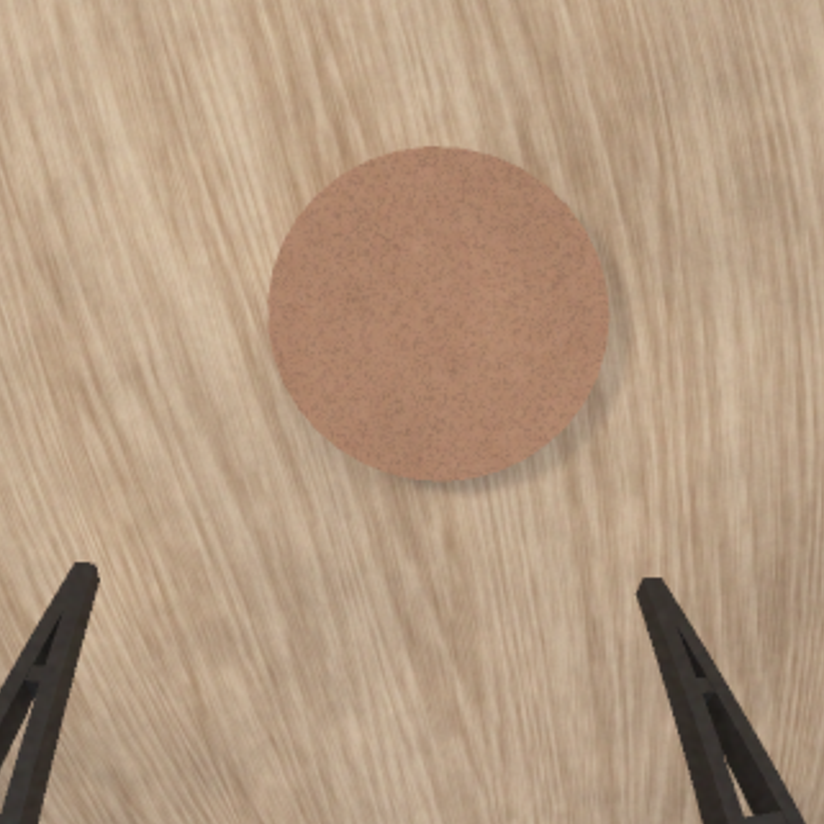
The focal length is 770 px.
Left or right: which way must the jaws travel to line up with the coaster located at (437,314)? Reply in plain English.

In this image, the coaster located at (437,314) sits on the gripper's right.

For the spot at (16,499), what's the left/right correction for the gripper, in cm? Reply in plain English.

The sideways correction needed to align the end effector with the spot at (16,499) is 10.8 cm to the left.

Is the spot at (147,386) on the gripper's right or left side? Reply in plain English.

Relative to the gripper, the spot at (147,386) is on the left.

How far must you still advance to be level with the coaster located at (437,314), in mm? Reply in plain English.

The coaster located at (437,314) lies ahead of the gripper tips, along the gripper axis, by 83 mm.

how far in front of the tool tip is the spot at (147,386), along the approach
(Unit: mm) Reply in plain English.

The axial distance from the jaws to the spot at (147,386) is 90 mm.

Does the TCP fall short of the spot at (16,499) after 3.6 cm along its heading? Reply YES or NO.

YES

